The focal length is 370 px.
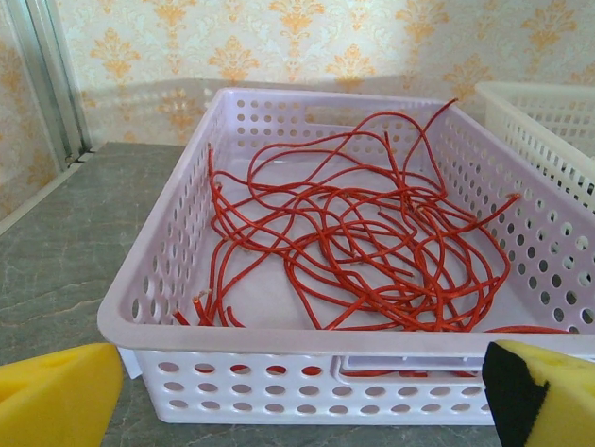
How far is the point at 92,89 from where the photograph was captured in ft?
1.52

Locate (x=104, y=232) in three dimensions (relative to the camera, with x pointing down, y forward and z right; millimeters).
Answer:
(8, 310, -163)

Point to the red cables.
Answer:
(372,243)

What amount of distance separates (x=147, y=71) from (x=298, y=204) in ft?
0.88

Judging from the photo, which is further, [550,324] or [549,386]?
[550,324]

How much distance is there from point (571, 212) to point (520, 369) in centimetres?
19.7

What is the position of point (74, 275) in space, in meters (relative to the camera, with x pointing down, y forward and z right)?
(0.038, 0.265, -0.162)

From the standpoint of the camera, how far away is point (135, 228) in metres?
0.32

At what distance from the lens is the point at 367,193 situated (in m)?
0.38

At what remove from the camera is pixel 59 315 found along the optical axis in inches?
9.26

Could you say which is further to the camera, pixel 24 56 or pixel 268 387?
pixel 24 56

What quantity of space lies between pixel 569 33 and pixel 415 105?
198mm

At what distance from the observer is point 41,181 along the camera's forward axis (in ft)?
1.47

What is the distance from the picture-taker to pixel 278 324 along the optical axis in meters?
0.24

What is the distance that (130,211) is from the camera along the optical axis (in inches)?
13.38

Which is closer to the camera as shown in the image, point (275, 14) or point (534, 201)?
point (534, 201)

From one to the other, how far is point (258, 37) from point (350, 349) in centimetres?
40.2

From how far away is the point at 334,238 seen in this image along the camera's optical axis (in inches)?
12.38
